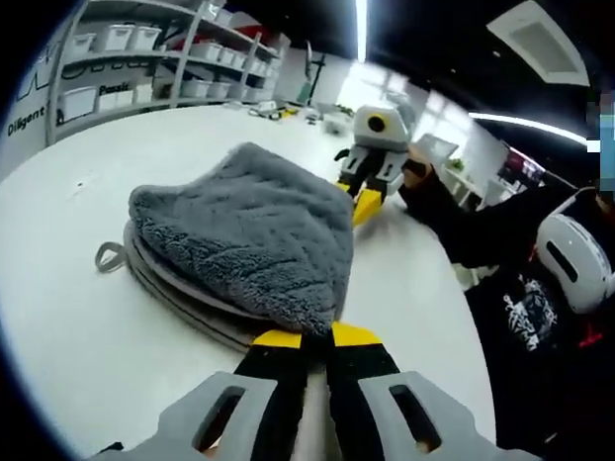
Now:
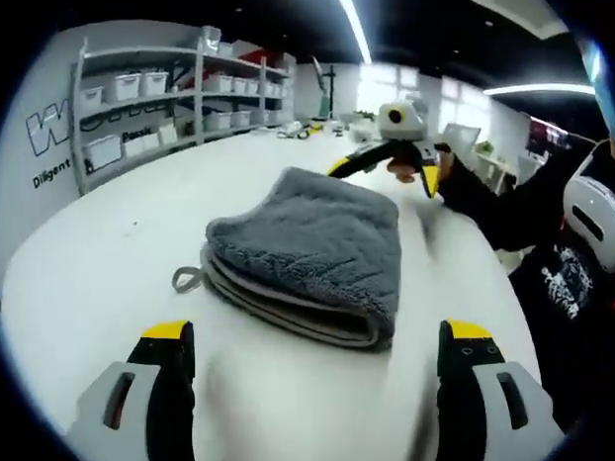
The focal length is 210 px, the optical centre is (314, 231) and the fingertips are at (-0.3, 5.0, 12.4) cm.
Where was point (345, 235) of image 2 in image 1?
[291, 230]
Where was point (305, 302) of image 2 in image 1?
[227, 306]
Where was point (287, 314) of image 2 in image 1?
[208, 318]
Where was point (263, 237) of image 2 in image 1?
[193, 217]
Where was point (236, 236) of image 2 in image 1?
[161, 211]
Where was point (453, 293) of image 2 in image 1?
[404, 308]
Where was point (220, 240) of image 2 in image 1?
[140, 213]
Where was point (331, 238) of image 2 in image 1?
[273, 231]
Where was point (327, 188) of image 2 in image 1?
[284, 172]
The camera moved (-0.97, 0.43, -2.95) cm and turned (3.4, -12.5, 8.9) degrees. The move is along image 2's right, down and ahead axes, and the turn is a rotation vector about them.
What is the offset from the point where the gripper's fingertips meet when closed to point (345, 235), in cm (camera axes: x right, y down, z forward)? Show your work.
Match in image 1: (291, 230)
Lens distortion: small
Corrected for the turn = (291, 230) rotated by (-3.4, 12.5, -8.9) degrees = (338, 242)
Disparity in x = 338 - 345 = -7 px, too small to triangulate
Depth ≈ 17.1 cm
Right of the camera = (x - centre x) * depth / focal length = (345 - 314) * 17.1 / 210 = 2.5 cm
Down from the camera = (y - centre y) * depth / focal length = (235 - 231) * 17.1 / 210 = 0.3 cm
From the fingertips = (right, down, depth) - fingertips = (2.5, 0.3, 17.1) - (-0.3, 5.0, 12.4) = (2.8, -4.7, 4.7) cm
Between the fingers? no
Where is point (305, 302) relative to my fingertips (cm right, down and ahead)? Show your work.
Match in image 1: (227, 306)
Lens distortion: too large to triangulate
Depth ≈ 13.1 cm
Right of the camera ≈ -0.6 cm
Down from the camera ≈ 4.6 cm
From the fingertips = (right, down, depth) - fingertips = (-0.6, 4.6, 13.1) - (-0.3, 5.0, 12.4) = (-0.3, -0.4, 0.7) cm
Between the fingers? maybe
